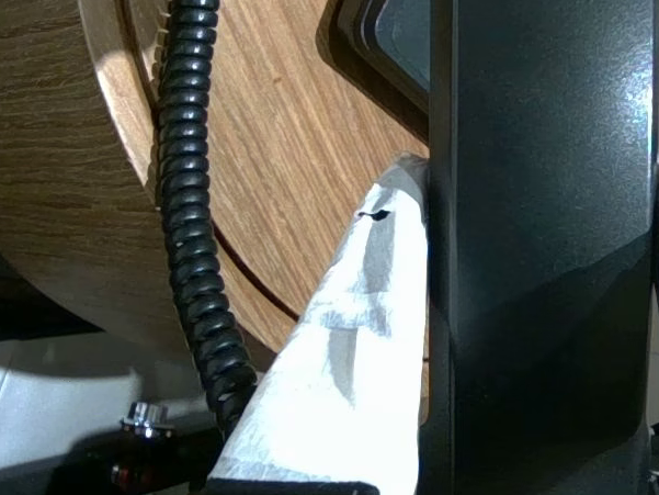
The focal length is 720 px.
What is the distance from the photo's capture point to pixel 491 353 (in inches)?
4.70

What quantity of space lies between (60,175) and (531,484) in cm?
19.8

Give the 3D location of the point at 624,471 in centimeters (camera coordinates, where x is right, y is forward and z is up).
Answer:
(5.1, 11.9, -3.9)

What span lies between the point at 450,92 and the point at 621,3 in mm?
32

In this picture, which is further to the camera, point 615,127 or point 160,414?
point 160,414

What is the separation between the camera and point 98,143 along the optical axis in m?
0.241

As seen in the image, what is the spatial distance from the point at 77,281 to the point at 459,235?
0.715 feet

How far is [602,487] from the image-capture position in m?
0.120

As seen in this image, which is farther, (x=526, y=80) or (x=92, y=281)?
(x=92, y=281)

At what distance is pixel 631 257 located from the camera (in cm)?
11.4

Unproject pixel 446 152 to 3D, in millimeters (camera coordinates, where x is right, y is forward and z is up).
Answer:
(19, 117, 16)

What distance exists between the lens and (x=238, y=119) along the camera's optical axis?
27.9 cm

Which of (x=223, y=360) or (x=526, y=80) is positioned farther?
(x=223, y=360)

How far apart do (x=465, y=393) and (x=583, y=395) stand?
20mm

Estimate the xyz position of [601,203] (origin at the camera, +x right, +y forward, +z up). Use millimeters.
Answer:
(45, 113, 7)

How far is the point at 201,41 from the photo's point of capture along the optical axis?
0.240 m

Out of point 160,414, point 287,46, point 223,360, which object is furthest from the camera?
point 160,414

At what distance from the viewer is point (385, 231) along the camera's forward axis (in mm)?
114

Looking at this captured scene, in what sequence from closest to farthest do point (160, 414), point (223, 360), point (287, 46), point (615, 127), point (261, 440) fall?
point (261, 440), point (615, 127), point (223, 360), point (287, 46), point (160, 414)

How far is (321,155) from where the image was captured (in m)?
0.312

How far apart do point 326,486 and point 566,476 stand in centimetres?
6.1

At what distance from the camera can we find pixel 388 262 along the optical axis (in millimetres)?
108

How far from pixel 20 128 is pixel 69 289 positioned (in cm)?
7.1
